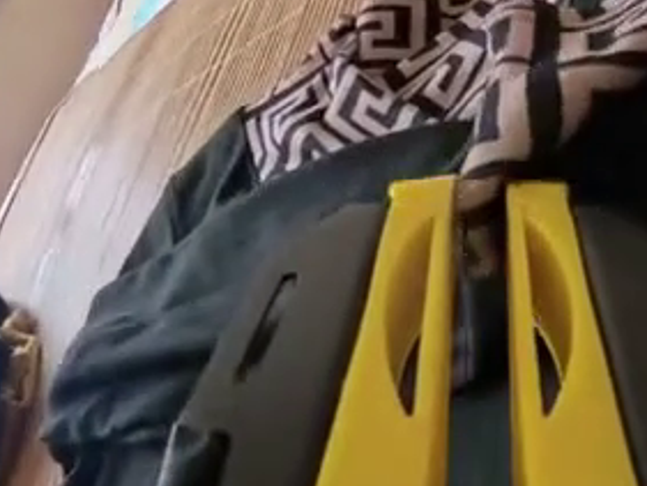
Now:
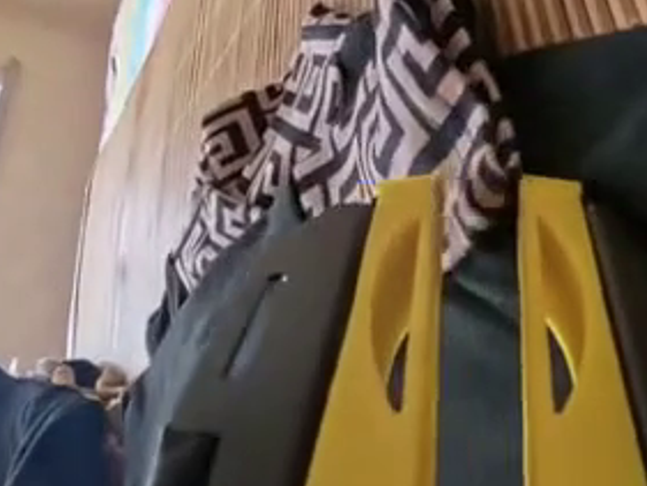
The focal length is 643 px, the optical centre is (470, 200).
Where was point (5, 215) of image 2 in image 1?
out of view
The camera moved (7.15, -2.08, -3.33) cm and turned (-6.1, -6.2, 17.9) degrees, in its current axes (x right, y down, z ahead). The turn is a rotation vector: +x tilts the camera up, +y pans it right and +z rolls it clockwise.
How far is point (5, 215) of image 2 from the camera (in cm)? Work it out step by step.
In image 1: out of view, so can't triangulate
Depth by eye ≈ 165.5 cm
